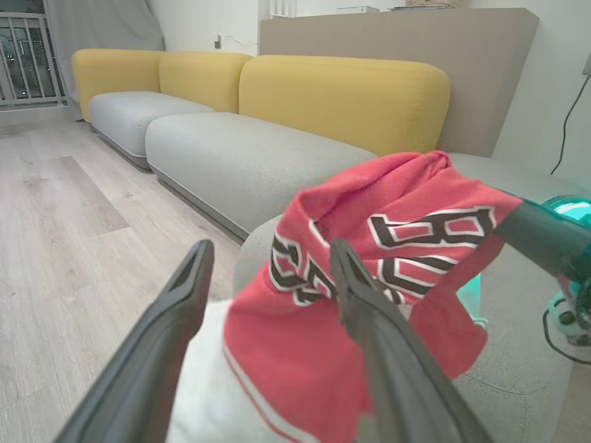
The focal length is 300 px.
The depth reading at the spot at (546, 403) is 38.1 cm.
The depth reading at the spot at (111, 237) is 115.4 cm.
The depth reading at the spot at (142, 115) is 162.9 cm.
